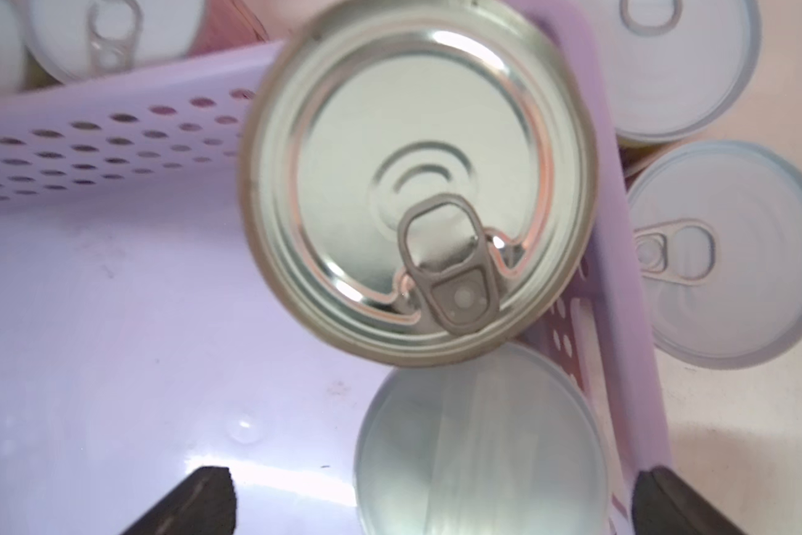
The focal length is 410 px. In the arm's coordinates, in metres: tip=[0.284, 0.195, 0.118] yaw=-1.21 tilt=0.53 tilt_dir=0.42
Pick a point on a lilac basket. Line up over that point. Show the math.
Lilac basket: pixel (88, 348)
Where the gripper would land: (447, 449)
Gap right in the picture ≈ -0.190 m
Gap up in the picture ≈ 0.012 m
Picture right, in the arm's axes = (cos(yaw), sin(yaw)) = (cos(-1.21), sin(-1.21)) = (0.353, -0.936)
Picture up, in the arm's axes = (-sin(yaw), cos(yaw)) = (0.936, 0.353)
Move = gap right · picture right + gap up · picture up = -0.190 · (0.353, -0.936) + 0.012 · (0.936, 0.353) = (-0.056, 0.182) m
Target = tip + move = (0.284, 0.195) + (-0.056, 0.182) = (0.228, 0.377) m
Distance to move = √((-0.056)² + 0.182²) = 0.190 m
Lined up already (within 0.02 m)? 0.190 ≥ 0.02, so no
